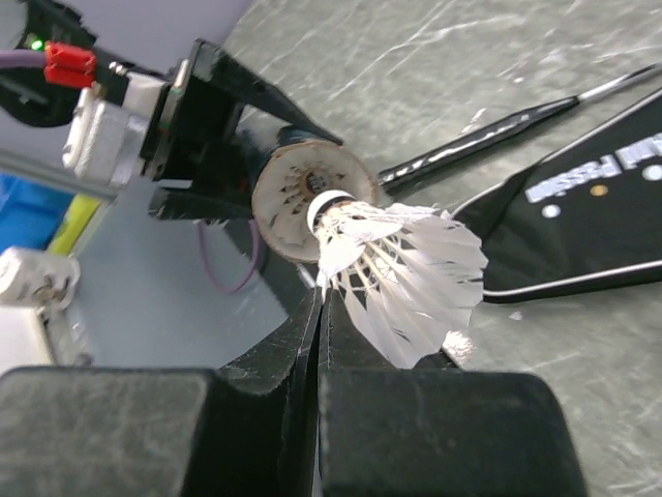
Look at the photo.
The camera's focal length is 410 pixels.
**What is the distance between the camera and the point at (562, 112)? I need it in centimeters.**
38.2

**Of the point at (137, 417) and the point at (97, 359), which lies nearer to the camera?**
point at (137, 417)

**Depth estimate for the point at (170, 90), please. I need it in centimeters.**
25.1

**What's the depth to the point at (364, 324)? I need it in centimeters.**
15.0

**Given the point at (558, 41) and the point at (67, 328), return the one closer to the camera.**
point at (558, 41)

